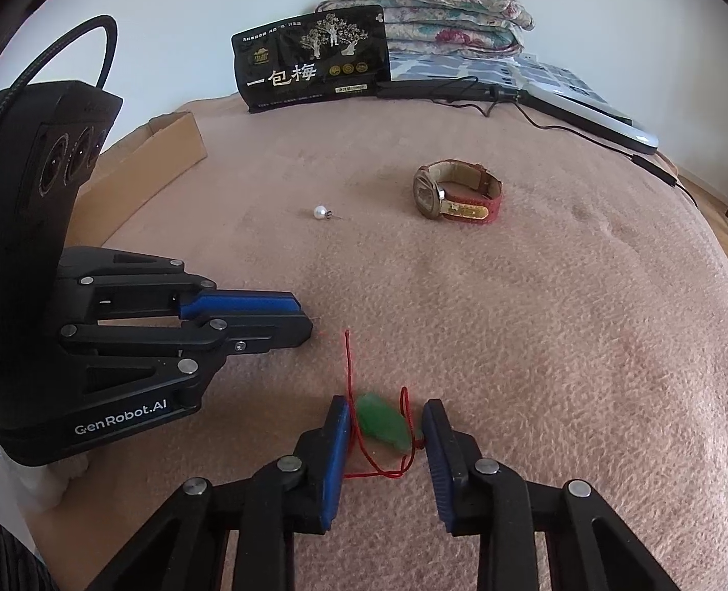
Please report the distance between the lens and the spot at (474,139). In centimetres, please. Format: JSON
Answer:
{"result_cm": 27}
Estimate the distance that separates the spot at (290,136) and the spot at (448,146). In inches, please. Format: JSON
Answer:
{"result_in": 7}
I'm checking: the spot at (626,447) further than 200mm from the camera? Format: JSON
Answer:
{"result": false}
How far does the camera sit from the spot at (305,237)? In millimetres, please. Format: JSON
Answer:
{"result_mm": 193}
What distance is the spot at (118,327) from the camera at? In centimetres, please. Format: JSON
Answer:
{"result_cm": 9}
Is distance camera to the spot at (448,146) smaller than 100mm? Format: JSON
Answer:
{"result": false}
